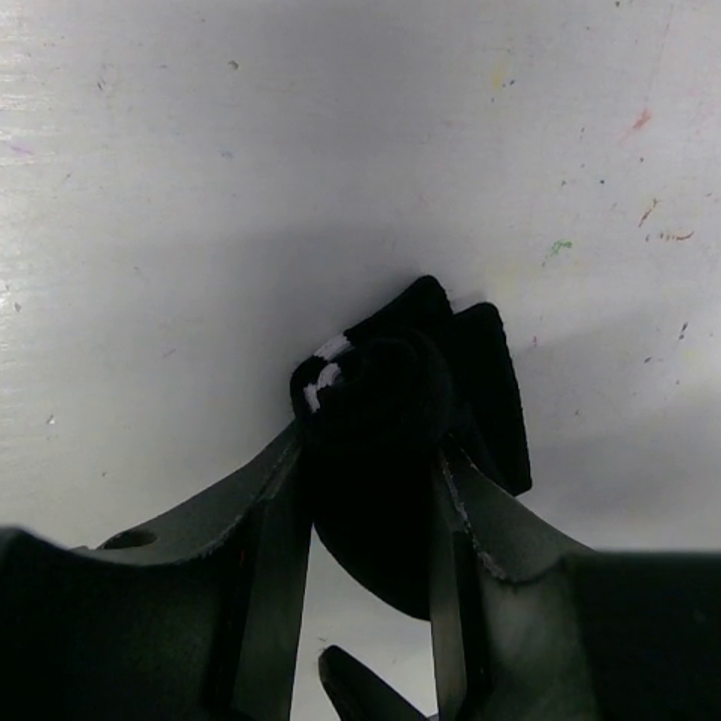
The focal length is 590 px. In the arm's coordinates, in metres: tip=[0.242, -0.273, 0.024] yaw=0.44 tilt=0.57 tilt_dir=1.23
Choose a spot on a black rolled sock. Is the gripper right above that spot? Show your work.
Black rolled sock: at (376, 422)
Going straight down, the gripper lands at: (372, 434)
Error right in the image ≈ -0.004 m
Error up in the image ≈ 0.014 m
Image right, in the arm's axes = (cos(yaw), sin(yaw)) = (cos(0.44), sin(0.44)) = (0.905, 0.426)
Image up, in the arm's axes = (-sin(yaw), cos(yaw)) = (-0.426, 0.905)
Move = error right × image right + error up × image up = -0.004 × (0.905, 0.426) + 0.014 × (-0.426, 0.905) = (-0.010, 0.011) m
Target = tip + move = (0.242, -0.273) + (-0.010, 0.011) = (0.232, -0.262) m
Distance to move = √((-0.010)² + 0.011²) = 0.015 m
Lined up (within 0.02 m)? 0.015 < 0.02, so yes
